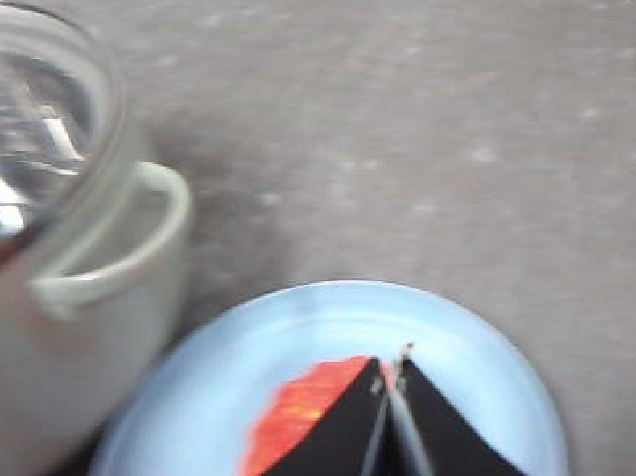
Prompt: depth check: pixel (x=190, y=237) beyond pixel (x=343, y=340)? Return a boolean.
Response: True

Prompt: Please report the distance between the lens and pixel (x=179, y=20). (in millimeters)
Response: I'd estimate 640 mm.

Prompt: Which is nearer in depth, pixel (x=398, y=209) or pixel (x=261, y=375)?
Response: Pixel (x=261, y=375) is the nearer one.

